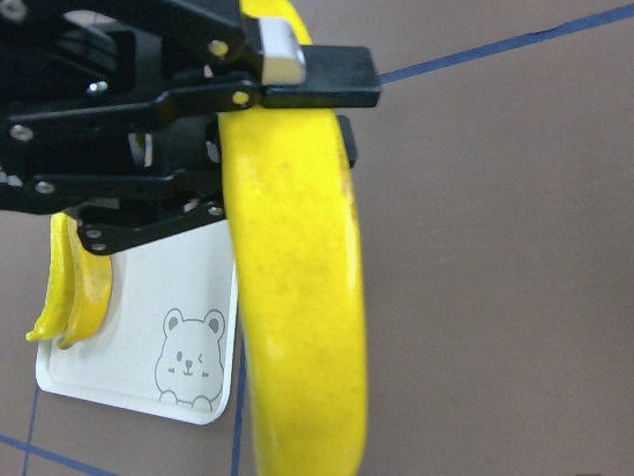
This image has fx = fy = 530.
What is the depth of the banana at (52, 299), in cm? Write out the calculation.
Physical span ≈ 14.1 cm
Edges: (44, 338), (67, 232)
Span in pixels = sqrt((67 - 44)^2 + (338 - 232)^2) = 108 px
Depth = focal length * physical span / span in pixels = 530 * 14.1 / 108 = 69.2 cm
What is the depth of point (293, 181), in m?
0.161
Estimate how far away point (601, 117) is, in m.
0.369
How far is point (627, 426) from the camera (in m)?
0.323
